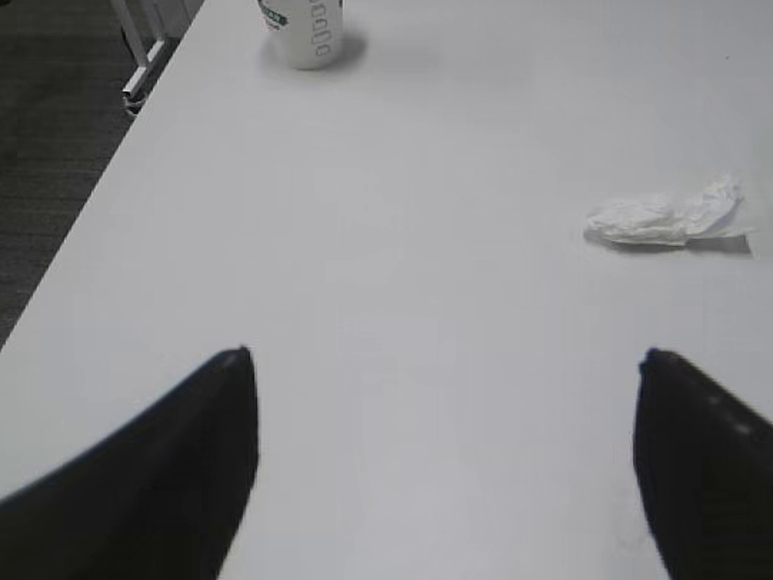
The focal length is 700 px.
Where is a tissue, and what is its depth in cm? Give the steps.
Pixel: (652, 219)
Opposite edges: (593, 236), (739, 203)
Apparent size = √((739 - 593)² + (236 - 203)²) = 150 px
Actual size ≈ 9.1 cm
Distance from the camera = focal length · actual size / apparent size = 700 · 9.1 / 150 = 42.5 cm
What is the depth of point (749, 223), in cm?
46.4
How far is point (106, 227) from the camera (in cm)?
47.4
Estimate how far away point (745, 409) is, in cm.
9.7
